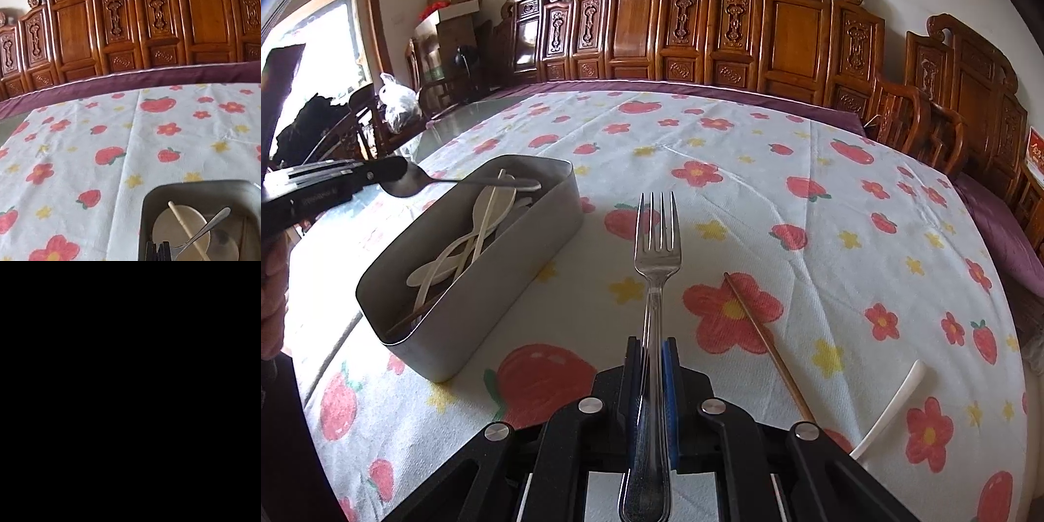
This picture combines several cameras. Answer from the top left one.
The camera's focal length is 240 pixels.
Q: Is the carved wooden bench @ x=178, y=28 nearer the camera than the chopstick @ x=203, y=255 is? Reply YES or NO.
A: NO
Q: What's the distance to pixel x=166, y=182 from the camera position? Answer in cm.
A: Approx. 31.2 cm
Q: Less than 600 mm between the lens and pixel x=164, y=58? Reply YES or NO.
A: NO
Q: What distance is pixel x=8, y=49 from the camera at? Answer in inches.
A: Approx. 52.3 in
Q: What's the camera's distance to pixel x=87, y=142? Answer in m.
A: Approx. 0.449 m
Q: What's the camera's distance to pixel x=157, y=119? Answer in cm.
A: Approx. 47.3 cm
